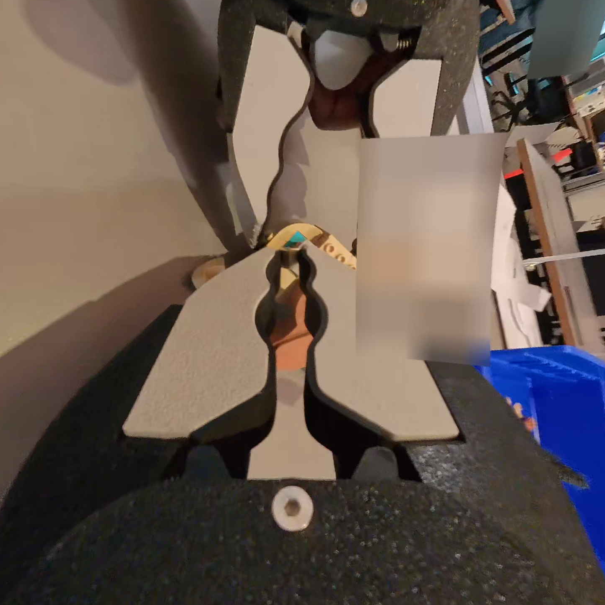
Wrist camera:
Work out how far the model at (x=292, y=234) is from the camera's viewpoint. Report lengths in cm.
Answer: 16.4
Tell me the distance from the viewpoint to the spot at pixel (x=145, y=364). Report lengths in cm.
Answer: 7.7
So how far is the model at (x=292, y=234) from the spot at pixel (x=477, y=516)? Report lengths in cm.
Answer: 13.2
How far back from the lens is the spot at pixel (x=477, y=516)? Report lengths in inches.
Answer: 2.1
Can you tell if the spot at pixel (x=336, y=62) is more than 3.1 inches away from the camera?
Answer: Yes.
